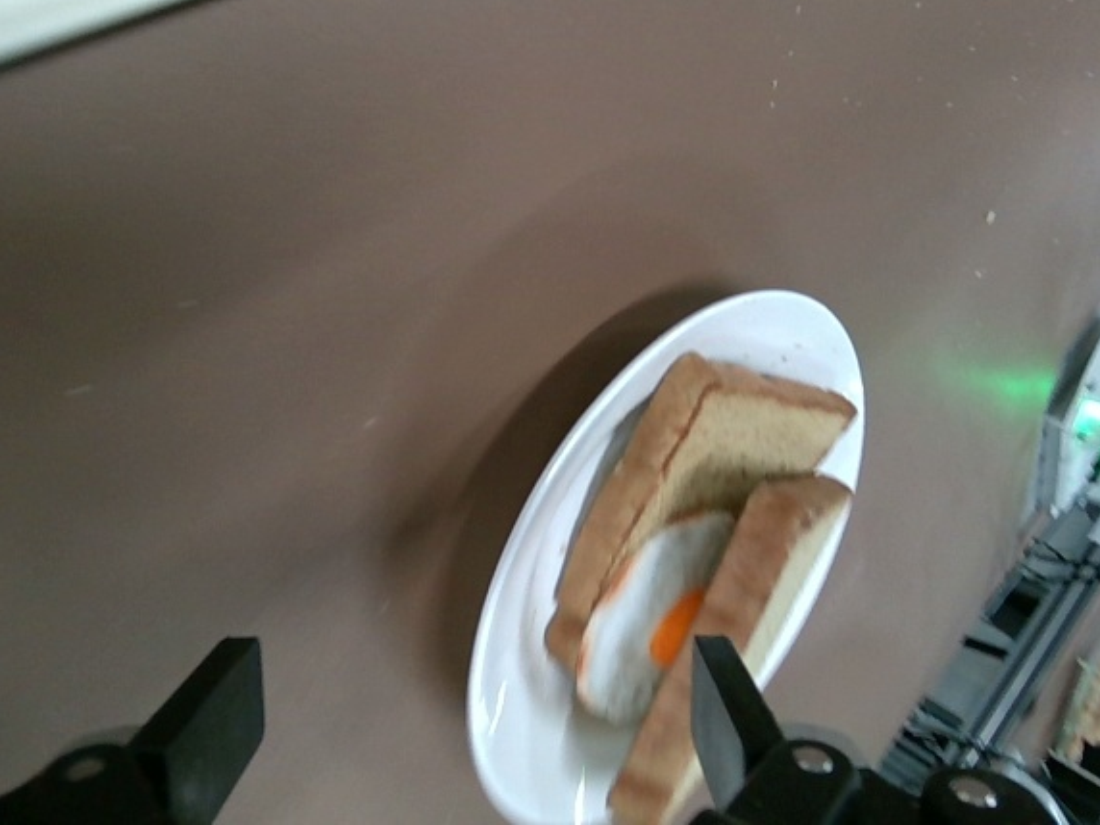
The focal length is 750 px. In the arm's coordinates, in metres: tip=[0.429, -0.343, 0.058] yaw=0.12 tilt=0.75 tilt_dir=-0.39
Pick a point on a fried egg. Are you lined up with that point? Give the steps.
Fried egg: at (641, 622)
Going straight down, the gripper lands at: (342, 519)
Gap right in the image ≈ 0.092 m
Gap up in the image ≈ -0.072 m
Image right, in the arm's axes = (cos(yaw), sin(yaw)) = (cos(0.12), sin(0.12)) = (0.993, 0.120)
Image up, in the arm's axes = (-sin(yaw), cos(yaw)) = (-0.120, 0.993)
Move = gap right × image right + gap up × image up = 0.092 × (0.993, 0.120) + (-0.072) × (-0.120, 0.993) = (0.100, -0.060) m
New position = tip + move = (0.429, -0.343) + (0.100, -0.060) = (0.529, -0.403) m
Length of the move = √(0.100² + (-0.060)²) = 0.117 m
Lined up (within 0.02 m)? 0.117 ≥ 0.02, so no
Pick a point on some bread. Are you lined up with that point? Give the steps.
Bread: at (791, 516)
Going straight down, the gripper lands at: (342, 519)
Gap right in the image ≈ 0.128 m
Gap up in the image ≈ -0.024 m
Image right, in the arm's axes = (cos(yaw), sin(yaw)) = (cos(0.12), sin(0.12)) = (0.993, 0.120)
Image up, in the arm's axes = (-sin(yaw), cos(yaw)) = (-0.120, 0.993)
Move = gap right × image right + gap up × image up = 0.128 × (0.993, 0.120) + (-0.024) × (-0.120, 0.993) = (0.130, -0.008) m
New position = tip + move = (0.429, -0.343) + (0.130, -0.008) = (0.559, -0.351) m
Length of the move = √(0.130² + (-0.008)²) = 0.130 m
Lined up (within 0.02 m)? 0.130 ≥ 0.02, so no
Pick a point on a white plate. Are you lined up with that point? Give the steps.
White plate: at (547, 758)
Going straight down, the gripper lands at: (342, 519)
Gap right in the image ≈ 0.054 m
Gap up in the image ≈ -0.119 m
Image right, in the arm's axes = (cos(yaw), sin(yaw)) = (cos(0.12), sin(0.12)) = (0.993, 0.120)
Image up, in the arm's axes = (-sin(yaw), cos(yaw)) = (-0.120, 0.993)
Move = gap right × image right + gap up × image up = 0.054 × (0.993, 0.120) + (-0.119) × (-0.120, 0.993) = (0.068, -0.112) m
New position = tip + move = (0.429, -0.343) + (0.068, -0.112) = (0.497, -0.455) m
Length of the move = √(0.068² + (-0.112)²) = 0.131 m
Lined up (within 0.02 m)? 0.131 ≥ 0.02, so no
